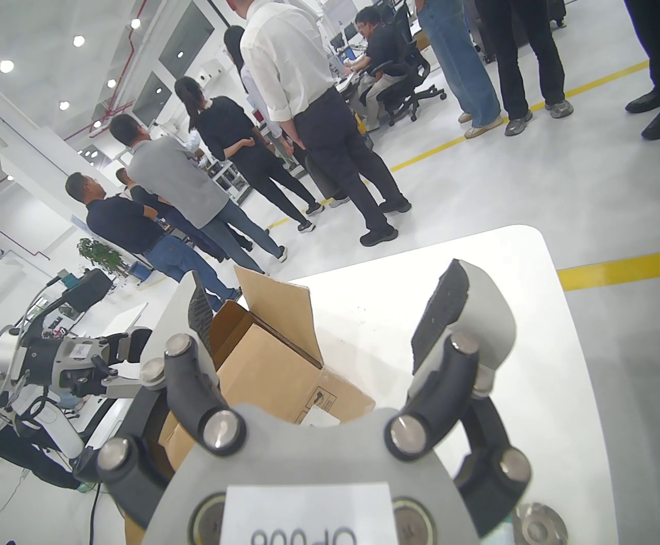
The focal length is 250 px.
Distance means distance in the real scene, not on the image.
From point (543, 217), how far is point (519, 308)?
115.6 cm

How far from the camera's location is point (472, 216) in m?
1.449

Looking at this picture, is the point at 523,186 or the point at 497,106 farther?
the point at 497,106

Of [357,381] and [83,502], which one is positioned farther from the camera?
[83,502]

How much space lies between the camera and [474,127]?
6.181ft

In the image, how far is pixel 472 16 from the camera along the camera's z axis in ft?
7.337

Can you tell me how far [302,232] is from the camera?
2.754m

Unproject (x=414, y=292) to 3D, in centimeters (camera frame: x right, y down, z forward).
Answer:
(21.0, 6.5, 53.4)

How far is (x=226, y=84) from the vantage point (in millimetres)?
5249

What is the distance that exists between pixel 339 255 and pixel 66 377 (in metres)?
1.846

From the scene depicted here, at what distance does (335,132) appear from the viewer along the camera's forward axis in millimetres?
1383

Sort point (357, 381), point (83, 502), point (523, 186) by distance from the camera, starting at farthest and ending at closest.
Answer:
1. point (83, 502)
2. point (523, 186)
3. point (357, 381)

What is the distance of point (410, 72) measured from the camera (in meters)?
2.468

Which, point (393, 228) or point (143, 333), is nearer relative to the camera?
point (143, 333)

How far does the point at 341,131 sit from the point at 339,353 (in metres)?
1.280

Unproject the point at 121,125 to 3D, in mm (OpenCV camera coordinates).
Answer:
(-1335, -940, 1615)

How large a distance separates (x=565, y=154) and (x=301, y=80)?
1568 millimetres

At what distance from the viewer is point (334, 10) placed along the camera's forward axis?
3906mm

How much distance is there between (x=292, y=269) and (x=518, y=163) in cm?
190.8

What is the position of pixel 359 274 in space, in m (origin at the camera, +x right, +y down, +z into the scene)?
(0.113, 0.031, 0.685)

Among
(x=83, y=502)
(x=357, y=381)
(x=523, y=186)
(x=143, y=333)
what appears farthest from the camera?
(x=83, y=502)

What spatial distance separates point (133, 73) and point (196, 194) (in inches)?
222.30

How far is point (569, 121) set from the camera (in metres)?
1.433
